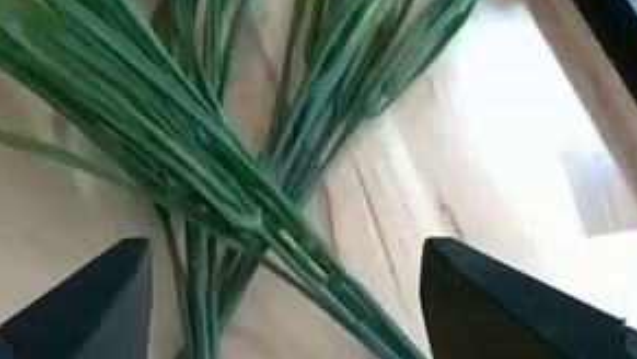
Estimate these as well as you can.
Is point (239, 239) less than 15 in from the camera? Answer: Yes
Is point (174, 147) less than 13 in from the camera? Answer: Yes
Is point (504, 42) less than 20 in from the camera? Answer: Yes
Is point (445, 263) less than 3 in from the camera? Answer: No
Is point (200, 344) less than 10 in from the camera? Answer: Yes
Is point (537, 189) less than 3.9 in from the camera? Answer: No
